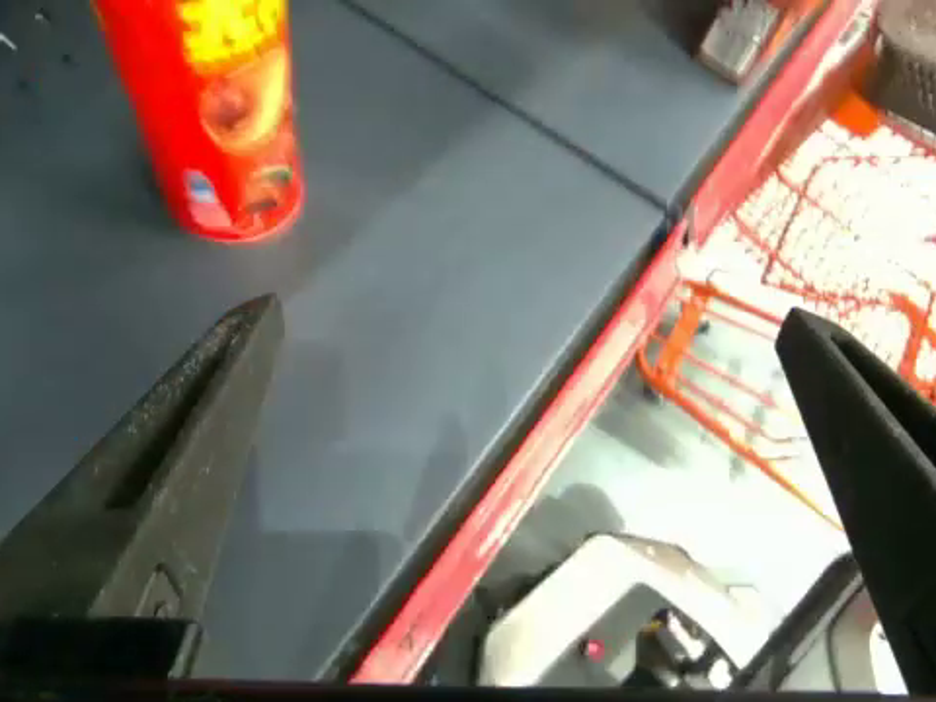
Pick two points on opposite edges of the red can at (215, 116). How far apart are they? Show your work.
Real size ≈ 5.8 cm
Opposite edges: (138, 124), (294, 109)
Apparent size = √((294 − 138)² + (124 − 109)²) = 157 px
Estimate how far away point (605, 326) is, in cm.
33.5
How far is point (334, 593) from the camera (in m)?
0.25
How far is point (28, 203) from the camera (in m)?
0.29
